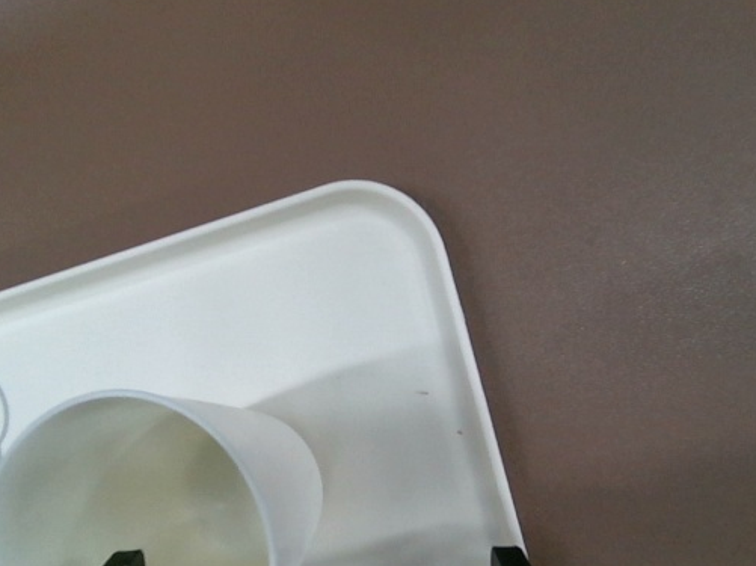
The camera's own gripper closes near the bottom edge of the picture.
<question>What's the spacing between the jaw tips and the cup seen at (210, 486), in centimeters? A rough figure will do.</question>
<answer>Roughly 6 cm.</answer>
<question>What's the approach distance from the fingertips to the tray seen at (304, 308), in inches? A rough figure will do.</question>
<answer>About 2 in.</answer>
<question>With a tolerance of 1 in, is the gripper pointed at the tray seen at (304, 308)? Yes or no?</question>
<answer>no</answer>
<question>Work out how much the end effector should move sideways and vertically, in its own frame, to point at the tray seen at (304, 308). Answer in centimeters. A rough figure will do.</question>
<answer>Left 1 cm, then up 7 cm.</answer>
